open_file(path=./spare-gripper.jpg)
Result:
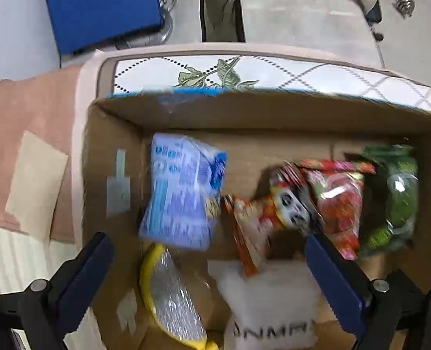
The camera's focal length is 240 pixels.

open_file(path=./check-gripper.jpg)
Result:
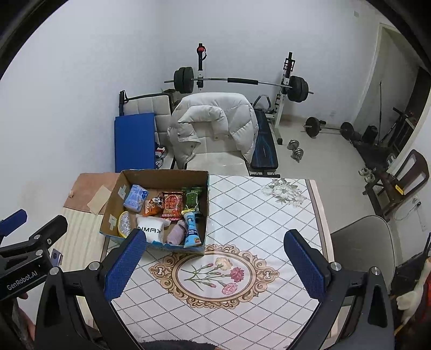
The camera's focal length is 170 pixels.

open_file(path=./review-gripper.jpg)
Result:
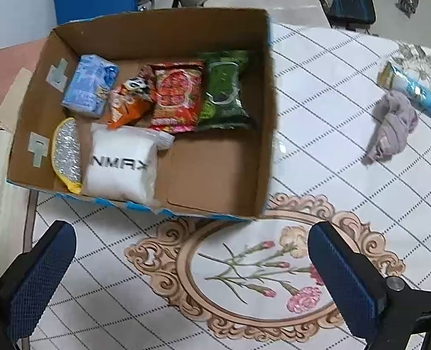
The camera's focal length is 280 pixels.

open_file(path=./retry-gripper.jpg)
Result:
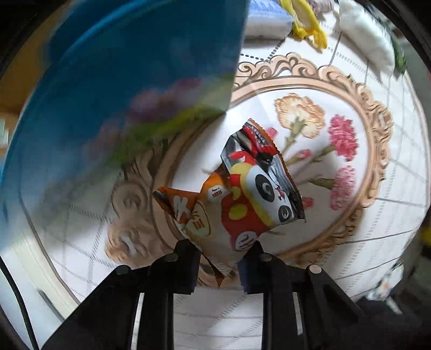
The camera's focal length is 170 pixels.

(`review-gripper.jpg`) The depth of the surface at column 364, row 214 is 0.413 m.
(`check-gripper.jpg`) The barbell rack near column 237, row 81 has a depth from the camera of 1.545 m.
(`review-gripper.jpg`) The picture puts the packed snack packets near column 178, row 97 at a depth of 0.437 m.
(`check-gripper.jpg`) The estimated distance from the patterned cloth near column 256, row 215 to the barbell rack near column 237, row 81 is 1.604 m.
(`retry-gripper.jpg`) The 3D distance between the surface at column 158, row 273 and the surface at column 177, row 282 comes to 0.010 m.
